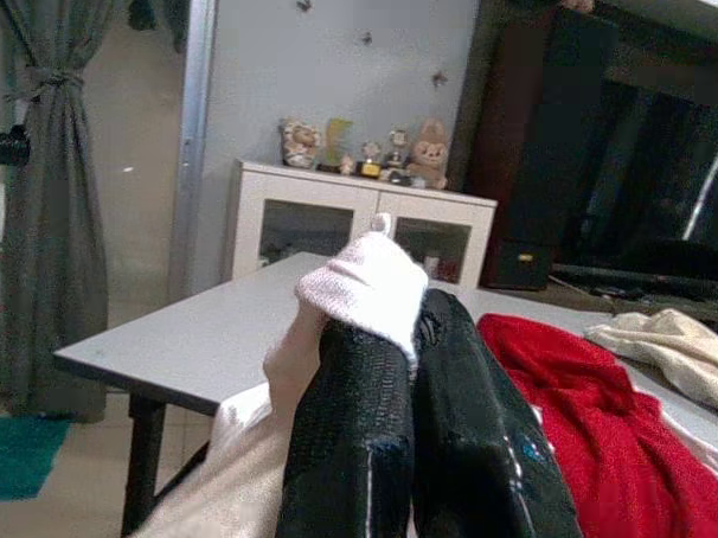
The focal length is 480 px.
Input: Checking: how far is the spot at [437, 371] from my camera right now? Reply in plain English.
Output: In this image, the depth of the spot at [437, 371] is roughly 0.068 meters.
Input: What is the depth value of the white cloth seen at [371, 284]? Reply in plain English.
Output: The camera sees the white cloth seen at [371, 284] at a depth of 0.076 meters.
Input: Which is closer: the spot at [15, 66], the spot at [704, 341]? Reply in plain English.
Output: Of the spot at [15, 66] and the spot at [704, 341], the camera is closer to the spot at [704, 341].
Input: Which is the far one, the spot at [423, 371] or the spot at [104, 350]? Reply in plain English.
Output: When the spot at [423, 371] and the spot at [104, 350] are compared by camera distance, the farther is the spot at [104, 350].
